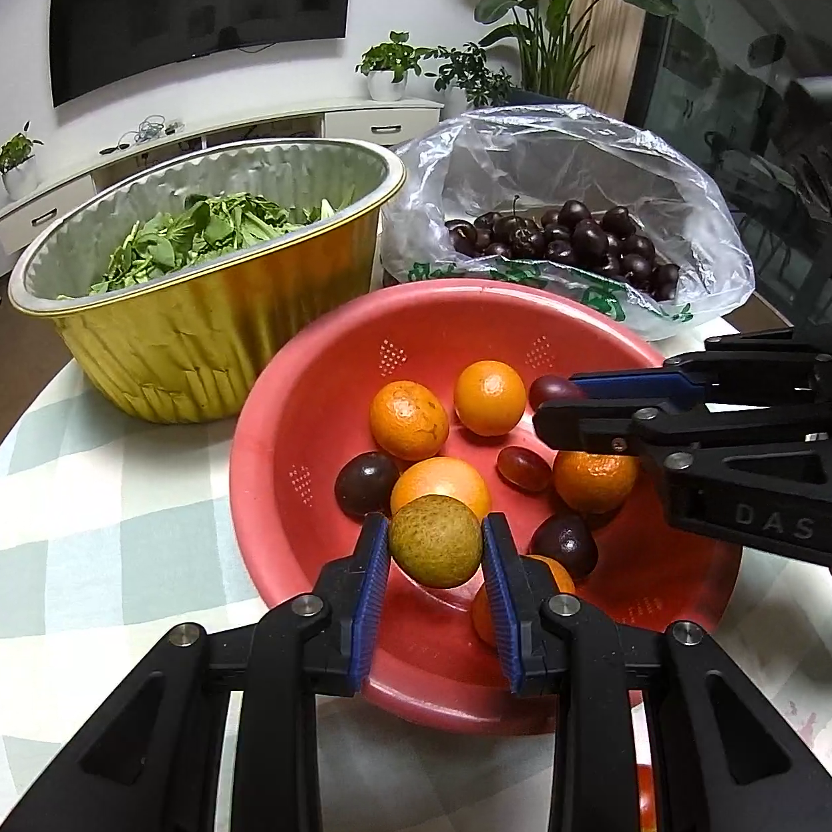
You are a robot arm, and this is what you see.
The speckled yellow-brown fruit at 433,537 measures 0.026 meters across.
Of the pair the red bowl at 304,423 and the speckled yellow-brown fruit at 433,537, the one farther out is the red bowl.
